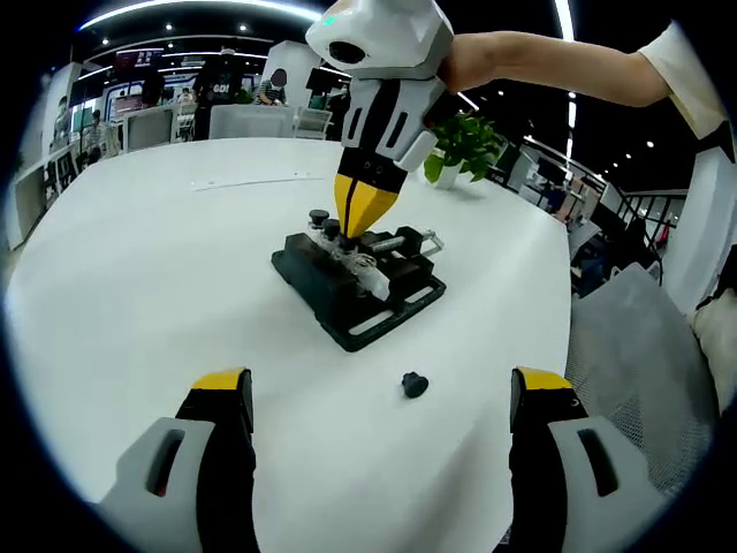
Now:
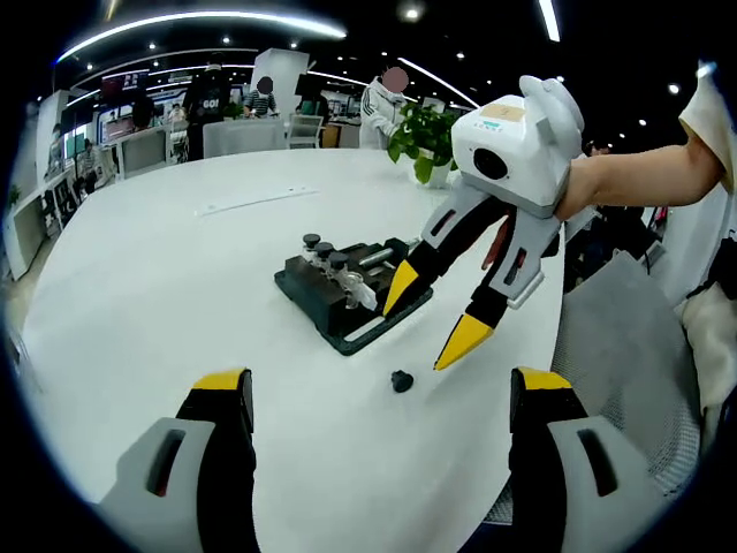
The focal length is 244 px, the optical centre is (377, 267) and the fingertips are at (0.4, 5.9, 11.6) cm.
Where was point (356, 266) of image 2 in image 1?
[367, 249]
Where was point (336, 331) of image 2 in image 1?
[340, 322]
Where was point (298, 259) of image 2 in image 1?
[302, 236]
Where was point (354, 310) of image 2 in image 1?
[361, 299]
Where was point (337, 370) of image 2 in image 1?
[342, 366]
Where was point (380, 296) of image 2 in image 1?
[393, 285]
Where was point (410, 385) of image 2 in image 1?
[424, 390]
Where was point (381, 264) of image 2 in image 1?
[390, 254]
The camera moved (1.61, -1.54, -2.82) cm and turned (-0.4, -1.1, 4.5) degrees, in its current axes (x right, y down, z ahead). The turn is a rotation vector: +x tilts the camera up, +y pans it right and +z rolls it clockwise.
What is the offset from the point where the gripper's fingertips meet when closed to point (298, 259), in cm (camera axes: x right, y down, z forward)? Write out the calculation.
Match in image 1: (302, 236)
Lens distortion: small
With the camera's turn undone = (302, 236) rotated by (0.4, 1.1, -4.5) degrees = (305, 240)
Shift in y = 240 − 259 = -19 px
Pixels from centre = 240 − 267 = -27 px
Depth = (focal length × move down − pixels from centre × move ahead) ÷ shift = (244 × (-1.54) − (-27) × (-2.82)) ÷ (-19) = (-375.76 − 76.14) ÷ (-19) = -451.9 ÷ (-19) = 23.8 cm
Right of the camera ≈ -8.0 cm
Down from the camera ≈ -0.8 cm
Offset = (right, down, depth) − fingertips = (-8.0, -0.8, 23.8) − (0.4, 5.9, 11.6) = (-8.4, -6.7, 12.2) cm
Is that point where the fingertips would close? no
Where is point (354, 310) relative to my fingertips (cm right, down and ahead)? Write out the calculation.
Match in image 1: (361, 299)
Lens distortion: too large to triangulate
Estimated depth ≈ 22.7 cm
Right of the camera ≈ -2.3 cm
Down from the camera ≈ 4.1 cm
Offset = (right, down, depth) − fingertips = (-2.3, 4.1, 22.7) − (0.4, 5.9, 11.6) = (-2.7, -1.8, 11.1) cm
Is that point where the fingertips would close? no
